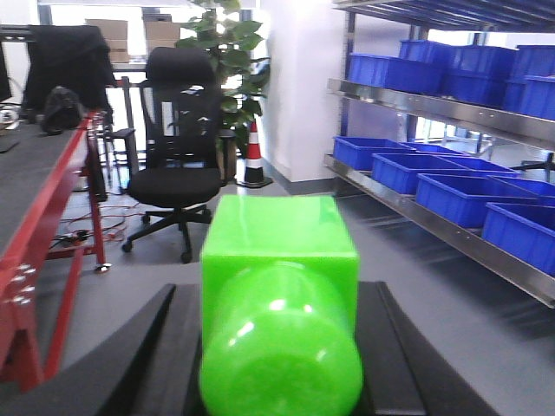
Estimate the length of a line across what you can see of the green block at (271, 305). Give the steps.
Actual size ≈ 3.1 cm
Opposite edges: (202, 305), (356, 305)
Apparent size = 356 − 202 = 154 px
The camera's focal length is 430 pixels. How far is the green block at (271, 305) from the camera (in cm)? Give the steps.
Distance from the camera = focal length × actual size ÷ apparent size = 430 × 3.1 ÷ 154 = 8.7 cm
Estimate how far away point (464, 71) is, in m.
2.349
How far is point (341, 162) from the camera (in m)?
2.784
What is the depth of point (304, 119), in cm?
295.5
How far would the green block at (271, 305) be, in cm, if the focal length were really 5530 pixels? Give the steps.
Distance from the camera = focal length × actual size ÷ apparent size = 5530 × 3.1 ÷ 154 = 111.3 cm
